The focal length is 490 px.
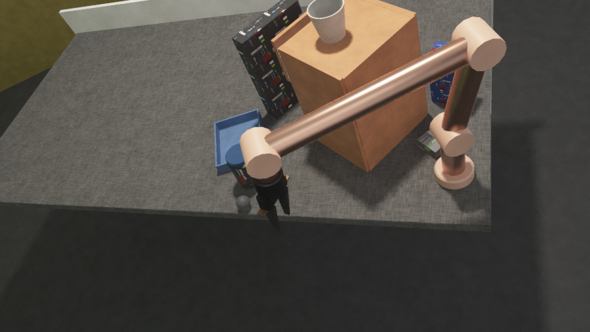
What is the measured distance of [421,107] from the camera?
139.4cm

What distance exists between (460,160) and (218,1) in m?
1.308

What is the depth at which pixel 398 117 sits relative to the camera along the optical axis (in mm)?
1336

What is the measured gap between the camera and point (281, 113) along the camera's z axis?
1608 millimetres

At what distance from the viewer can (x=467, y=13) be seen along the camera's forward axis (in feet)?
5.432

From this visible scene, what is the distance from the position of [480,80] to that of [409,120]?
37.6cm

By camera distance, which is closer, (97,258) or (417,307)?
(417,307)

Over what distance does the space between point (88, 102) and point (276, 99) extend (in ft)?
2.957

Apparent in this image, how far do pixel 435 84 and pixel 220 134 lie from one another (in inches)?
28.02

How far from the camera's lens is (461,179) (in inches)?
48.39

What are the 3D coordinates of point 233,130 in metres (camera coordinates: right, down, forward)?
(-0.207, -0.118, 1.634)

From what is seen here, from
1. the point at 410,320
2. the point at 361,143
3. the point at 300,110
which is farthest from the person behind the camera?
the point at 410,320

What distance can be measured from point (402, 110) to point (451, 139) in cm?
24.9

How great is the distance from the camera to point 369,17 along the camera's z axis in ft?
3.993

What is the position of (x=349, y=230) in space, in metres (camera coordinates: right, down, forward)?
(0.258, 0.308, 2.311)

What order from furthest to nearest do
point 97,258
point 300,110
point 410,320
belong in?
point 97,258
point 410,320
point 300,110

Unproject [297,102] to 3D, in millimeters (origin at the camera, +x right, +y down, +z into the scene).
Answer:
(10, -213, 1631)

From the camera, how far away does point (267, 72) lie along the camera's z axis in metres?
1.484

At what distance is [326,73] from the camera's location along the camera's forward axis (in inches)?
44.68

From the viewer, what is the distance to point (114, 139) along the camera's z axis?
70.67 inches

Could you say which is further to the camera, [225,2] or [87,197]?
[225,2]

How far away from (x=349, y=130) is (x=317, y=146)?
0.241 m

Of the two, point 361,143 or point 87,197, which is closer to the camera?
point 361,143
